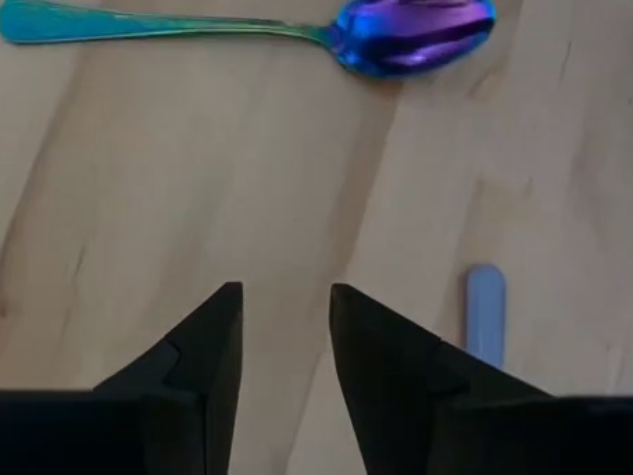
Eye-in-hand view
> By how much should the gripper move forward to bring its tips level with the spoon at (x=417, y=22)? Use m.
About 0.10 metres along the axis.
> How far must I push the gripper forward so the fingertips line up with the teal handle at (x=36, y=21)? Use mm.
Around 102 millimetres forward.
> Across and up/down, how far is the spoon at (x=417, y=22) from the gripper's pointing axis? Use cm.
To line the gripper up with the spoon at (x=417, y=22) in its own frame, it should move 6 centimetres right and 7 centimetres up.
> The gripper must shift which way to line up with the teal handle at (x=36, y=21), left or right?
Left, no doubt.
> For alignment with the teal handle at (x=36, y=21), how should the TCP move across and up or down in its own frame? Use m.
Move the gripper 0.10 metres left and 0.07 metres up.
